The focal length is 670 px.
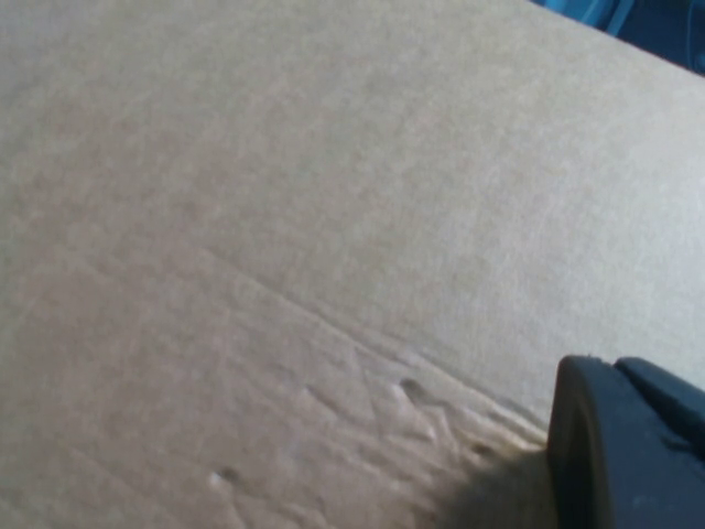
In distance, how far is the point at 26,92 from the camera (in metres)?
0.27

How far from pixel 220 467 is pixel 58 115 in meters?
0.16

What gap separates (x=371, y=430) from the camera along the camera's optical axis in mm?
216

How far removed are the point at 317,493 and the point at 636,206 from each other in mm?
184

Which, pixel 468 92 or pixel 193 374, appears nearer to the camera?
pixel 193 374

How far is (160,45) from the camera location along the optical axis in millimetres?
302

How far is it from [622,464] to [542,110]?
0.26m

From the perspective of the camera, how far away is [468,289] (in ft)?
0.83

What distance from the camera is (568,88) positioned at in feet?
1.06

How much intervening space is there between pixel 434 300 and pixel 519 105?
12.0 cm

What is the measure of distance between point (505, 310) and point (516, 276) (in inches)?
0.68

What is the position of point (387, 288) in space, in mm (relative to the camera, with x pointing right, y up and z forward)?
(16, -5, 247)

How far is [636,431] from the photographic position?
0.09 metres

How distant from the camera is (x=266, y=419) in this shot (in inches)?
8.30

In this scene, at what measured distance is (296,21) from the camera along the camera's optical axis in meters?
0.33

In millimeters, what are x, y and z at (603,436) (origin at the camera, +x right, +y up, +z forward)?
(34, -21, 88)

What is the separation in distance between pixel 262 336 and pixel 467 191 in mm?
110

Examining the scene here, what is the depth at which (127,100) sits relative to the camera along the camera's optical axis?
0.919 ft

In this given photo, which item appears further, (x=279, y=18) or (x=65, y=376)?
(x=279, y=18)

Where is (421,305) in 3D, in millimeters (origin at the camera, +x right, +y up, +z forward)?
(28, -12, 245)
